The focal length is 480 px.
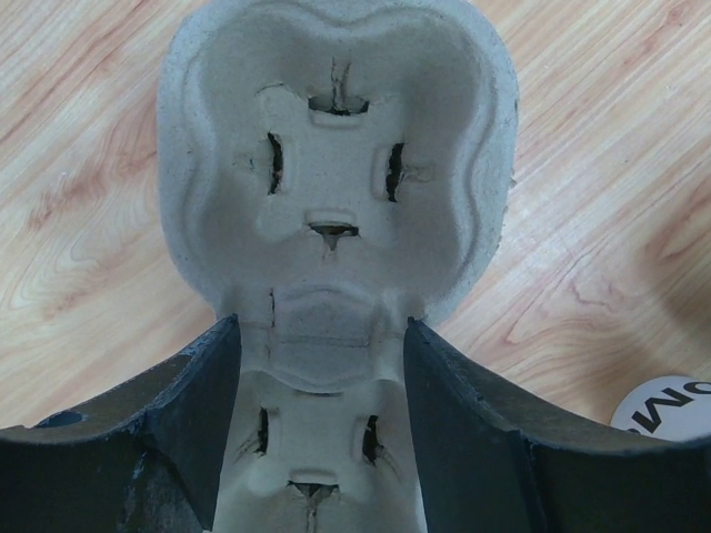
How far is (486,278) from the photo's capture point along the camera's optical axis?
0.237 meters

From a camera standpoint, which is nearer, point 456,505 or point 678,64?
point 456,505

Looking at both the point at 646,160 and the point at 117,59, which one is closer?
the point at 117,59

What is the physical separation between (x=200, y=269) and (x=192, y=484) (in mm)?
69

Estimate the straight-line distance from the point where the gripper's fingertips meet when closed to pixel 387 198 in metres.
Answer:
0.052

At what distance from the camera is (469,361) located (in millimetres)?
110

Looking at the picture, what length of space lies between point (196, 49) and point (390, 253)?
0.085m

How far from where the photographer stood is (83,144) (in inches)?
8.54

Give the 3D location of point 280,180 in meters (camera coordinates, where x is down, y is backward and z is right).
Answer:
(-0.031, -0.170, -0.027)

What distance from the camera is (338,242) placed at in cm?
16.6

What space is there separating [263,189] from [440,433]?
0.102 m

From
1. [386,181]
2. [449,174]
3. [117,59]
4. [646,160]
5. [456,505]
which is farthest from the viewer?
[646,160]

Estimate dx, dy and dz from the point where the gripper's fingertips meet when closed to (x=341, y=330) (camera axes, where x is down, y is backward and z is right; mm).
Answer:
(1, 2, 6)

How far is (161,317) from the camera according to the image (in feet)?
0.754

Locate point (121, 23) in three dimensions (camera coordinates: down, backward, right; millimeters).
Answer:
(-110, -211, -106)

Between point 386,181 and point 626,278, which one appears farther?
point 626,278

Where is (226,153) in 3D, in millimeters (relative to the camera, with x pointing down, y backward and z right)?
(-34, -145, -40)

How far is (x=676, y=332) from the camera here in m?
0.246

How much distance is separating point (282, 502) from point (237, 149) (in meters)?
0.142

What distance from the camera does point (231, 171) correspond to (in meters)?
0.150

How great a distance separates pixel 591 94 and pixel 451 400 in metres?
0.193

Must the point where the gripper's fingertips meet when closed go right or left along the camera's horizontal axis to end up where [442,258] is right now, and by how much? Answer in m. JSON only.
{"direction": "right", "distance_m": 0.037}

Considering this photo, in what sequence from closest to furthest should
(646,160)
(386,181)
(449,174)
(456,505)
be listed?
(456,505), (449,174), (386,181), (646,160)

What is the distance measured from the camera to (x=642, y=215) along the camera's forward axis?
0.777ft

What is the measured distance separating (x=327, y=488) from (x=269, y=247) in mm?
107

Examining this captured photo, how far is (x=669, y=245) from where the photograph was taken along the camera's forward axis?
0.787ft

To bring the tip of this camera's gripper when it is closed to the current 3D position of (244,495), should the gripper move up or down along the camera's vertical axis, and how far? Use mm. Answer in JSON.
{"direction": "down", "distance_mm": 72}
